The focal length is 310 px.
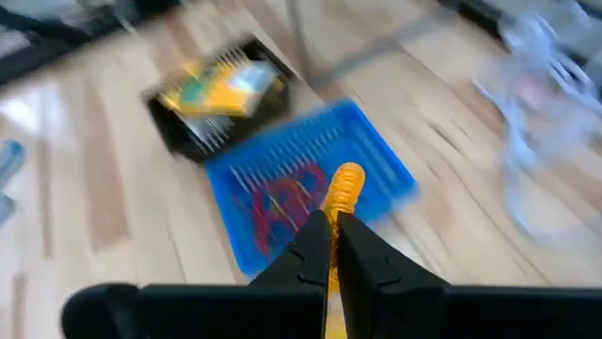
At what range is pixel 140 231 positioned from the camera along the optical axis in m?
0.331

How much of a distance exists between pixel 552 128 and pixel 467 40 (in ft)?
0.500

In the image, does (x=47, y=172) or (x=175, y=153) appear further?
(x=47, y=172)

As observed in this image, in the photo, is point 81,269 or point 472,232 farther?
point 81,269

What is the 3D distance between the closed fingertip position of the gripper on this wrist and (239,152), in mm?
194

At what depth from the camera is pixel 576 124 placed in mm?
294

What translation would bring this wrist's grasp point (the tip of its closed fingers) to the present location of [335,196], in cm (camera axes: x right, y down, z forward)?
(0.1, -1.0, 0.0)

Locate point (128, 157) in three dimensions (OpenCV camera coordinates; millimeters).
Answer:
(-222, -18, 389)

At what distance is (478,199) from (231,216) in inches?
8.89

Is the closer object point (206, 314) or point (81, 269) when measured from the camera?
point (206, 314)

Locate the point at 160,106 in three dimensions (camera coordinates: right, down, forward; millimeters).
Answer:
(-168, -77, 361)

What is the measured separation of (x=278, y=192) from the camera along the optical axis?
308mm

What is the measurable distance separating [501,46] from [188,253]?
0.430 m

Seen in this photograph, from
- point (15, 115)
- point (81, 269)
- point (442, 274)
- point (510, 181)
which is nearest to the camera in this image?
point (442, 274)

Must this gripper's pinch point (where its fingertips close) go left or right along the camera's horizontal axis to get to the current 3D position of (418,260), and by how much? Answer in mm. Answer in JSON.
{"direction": "right", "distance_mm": 91}

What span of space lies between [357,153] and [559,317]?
286 millimetres

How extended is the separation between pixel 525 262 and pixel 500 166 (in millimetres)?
91

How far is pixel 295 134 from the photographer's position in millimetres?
297

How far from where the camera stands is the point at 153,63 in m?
0.479

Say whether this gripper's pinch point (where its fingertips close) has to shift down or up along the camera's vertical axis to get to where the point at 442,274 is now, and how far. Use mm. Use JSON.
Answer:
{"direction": "down", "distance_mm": 69}

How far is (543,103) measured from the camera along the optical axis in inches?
12.21

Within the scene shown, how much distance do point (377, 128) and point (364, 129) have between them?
6.4 cm

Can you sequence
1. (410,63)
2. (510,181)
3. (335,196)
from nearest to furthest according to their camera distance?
(335,196) → (510,181) → (410,63)

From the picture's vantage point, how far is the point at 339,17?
452 millimetres

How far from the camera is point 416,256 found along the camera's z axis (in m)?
0.267

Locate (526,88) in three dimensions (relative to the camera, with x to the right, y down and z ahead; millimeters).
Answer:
(237, -87, 318)

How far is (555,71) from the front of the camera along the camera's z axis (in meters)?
0.308
